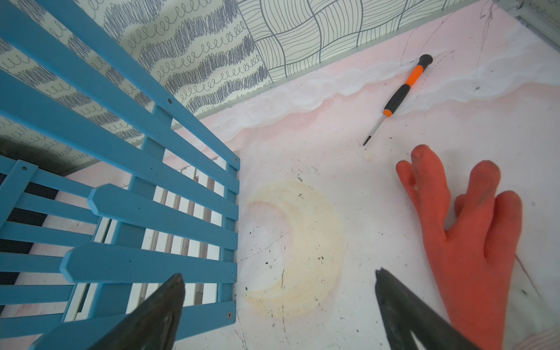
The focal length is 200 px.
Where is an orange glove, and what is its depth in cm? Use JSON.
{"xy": [471, 253], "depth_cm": 15.4}
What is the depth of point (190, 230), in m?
0.196
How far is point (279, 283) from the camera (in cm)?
22.4
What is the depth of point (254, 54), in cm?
35.2
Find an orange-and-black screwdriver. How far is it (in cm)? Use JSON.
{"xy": [393, 103], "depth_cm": 25.2}
